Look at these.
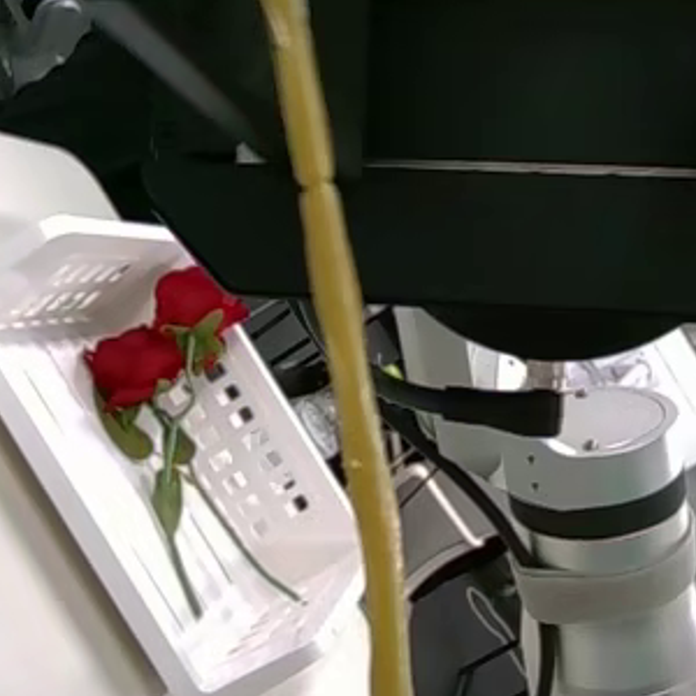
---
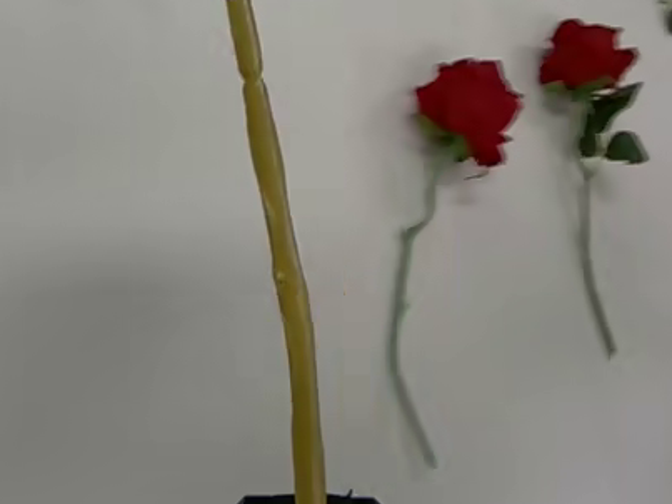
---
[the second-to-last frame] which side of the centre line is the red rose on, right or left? left
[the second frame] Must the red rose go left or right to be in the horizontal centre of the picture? left
